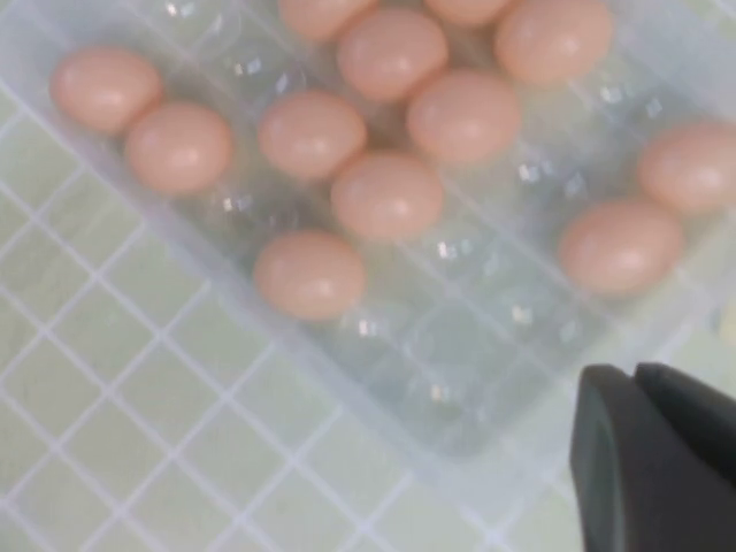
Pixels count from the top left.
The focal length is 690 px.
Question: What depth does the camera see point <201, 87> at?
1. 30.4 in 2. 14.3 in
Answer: 2

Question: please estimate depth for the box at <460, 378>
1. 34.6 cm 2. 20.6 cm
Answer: 1

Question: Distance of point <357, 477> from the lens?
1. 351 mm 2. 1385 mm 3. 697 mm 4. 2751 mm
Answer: 1

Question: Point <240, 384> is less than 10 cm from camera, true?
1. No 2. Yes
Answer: 1

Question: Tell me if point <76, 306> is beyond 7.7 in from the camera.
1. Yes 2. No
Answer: 1

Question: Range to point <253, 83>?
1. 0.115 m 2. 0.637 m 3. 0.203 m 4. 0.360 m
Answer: 4

